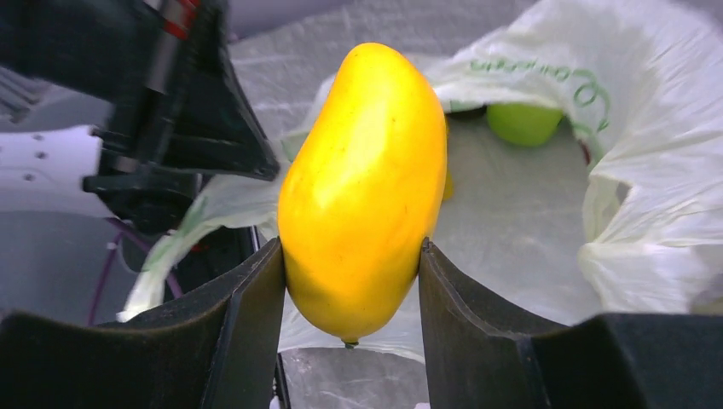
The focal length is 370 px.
The object referred to as the yellow oblong fake fruit located at (362,187) is roughly 10 centimetres long.
Seen from the camera, of the bright green fruit located at (522,123) and the yellow oblong fake fruit located at (362,187) the further one is the bright green fruit.
The span of the yellow oblong fake fruit located at (362,187) from edge to edge is 6 centimetres.
